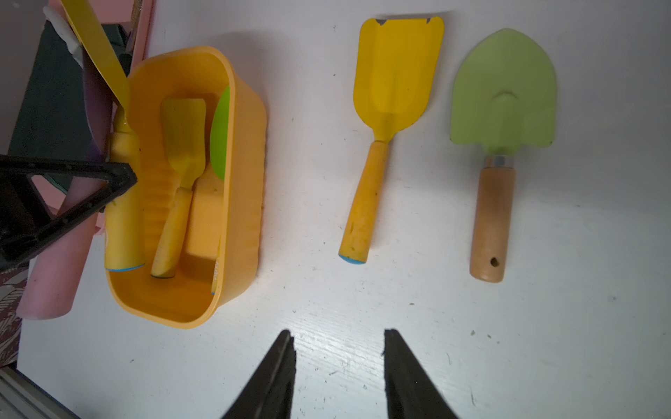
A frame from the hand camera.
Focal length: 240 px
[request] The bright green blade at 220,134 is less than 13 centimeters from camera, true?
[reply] no
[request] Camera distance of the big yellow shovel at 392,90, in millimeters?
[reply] about 213 millimeters
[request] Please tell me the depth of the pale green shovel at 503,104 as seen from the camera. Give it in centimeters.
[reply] about 18.3 centimeters
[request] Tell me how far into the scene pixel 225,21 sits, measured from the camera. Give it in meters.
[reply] about 0.293 meters
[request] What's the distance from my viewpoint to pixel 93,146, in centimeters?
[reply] about 17.2 centimeters
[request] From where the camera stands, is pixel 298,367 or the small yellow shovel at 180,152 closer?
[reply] pixel 298,367
